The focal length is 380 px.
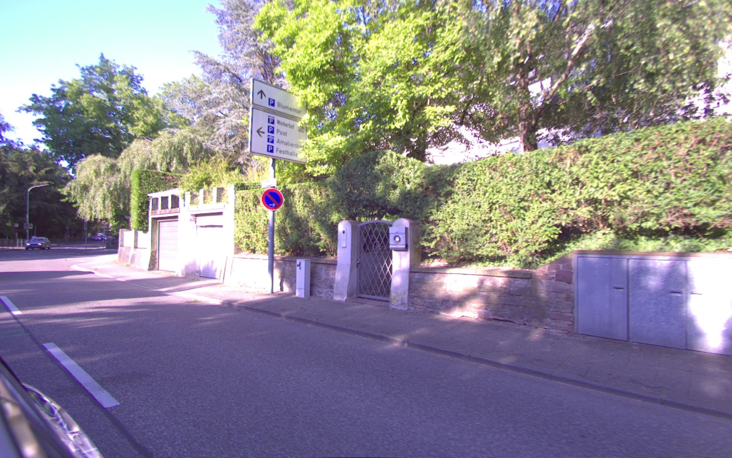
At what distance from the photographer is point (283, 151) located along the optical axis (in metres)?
10.5

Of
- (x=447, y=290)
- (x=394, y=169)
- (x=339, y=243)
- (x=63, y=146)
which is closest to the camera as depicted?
(x=447, y=290)

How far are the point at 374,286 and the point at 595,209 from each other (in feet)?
17.0

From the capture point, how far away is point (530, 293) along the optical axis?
6333 millimetres

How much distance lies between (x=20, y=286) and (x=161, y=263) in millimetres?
5494

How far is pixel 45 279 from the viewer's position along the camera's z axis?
14.7 meters

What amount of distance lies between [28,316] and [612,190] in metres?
10.8

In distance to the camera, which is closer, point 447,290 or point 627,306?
point 627,306

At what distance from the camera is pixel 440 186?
312 inches

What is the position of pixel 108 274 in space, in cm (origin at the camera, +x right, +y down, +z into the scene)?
(-1115, 203, 1683)

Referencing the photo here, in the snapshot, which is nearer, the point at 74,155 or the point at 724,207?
the point at 724,207

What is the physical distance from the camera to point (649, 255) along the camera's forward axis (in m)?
5.31

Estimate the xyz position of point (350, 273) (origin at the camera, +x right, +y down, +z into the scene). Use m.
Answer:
(-0.23, 1.04, 8.92)

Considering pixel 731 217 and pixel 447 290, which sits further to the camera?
pixel 447 290

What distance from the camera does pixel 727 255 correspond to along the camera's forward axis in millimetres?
4917

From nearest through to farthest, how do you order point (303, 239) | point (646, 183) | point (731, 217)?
point (731, 217), point (646, 183), point (303, 239)

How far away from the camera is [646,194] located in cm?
561

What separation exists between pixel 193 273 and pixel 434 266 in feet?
34.8

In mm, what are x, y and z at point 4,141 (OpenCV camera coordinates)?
(-63347, -14938, 67746)

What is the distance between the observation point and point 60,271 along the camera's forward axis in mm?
18695

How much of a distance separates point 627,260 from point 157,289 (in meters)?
12.7

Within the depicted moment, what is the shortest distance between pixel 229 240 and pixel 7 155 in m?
82.9

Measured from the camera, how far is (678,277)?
510 centimetres
